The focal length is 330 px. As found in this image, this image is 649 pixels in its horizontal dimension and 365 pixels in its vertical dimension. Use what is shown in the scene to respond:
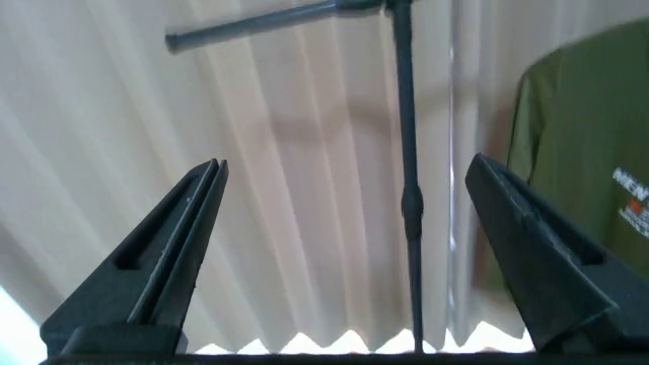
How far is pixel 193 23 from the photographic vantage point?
0.567m

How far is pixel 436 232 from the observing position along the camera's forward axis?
0.761 meters

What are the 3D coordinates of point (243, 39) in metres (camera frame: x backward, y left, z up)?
(-0.571, 0.136, 0.245)

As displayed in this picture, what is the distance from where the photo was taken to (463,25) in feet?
1.784

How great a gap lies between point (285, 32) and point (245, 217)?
0.424m

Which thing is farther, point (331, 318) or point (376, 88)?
point (331, 318)

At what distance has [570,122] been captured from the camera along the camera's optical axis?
1.533ft

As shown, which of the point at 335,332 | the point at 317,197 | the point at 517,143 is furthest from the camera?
the point at 335,332

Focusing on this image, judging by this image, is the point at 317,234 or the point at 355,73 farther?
the point at 317,234

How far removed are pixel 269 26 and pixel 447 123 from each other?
0.366 m

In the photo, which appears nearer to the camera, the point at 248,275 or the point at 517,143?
the point at 517,143

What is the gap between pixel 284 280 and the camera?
2.920 ft

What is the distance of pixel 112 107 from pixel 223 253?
42.6 centimetres

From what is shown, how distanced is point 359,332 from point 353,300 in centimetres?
14.0

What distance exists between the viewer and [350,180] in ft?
2.318

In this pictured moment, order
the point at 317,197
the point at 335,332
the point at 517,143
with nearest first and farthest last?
the point at 517,143 < the point at 317,197 < the point at 335,332

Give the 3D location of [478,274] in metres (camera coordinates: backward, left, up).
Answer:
(-0.804, -0.381, -0.229)

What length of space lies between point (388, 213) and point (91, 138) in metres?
0.667

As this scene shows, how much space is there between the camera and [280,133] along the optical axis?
66.1 cm

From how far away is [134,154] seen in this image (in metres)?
0.713

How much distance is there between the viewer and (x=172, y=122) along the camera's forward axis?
66.4cm

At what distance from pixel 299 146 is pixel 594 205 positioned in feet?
1.639

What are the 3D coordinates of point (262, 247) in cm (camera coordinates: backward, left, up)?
(-83.8, 15.3, -17.0)
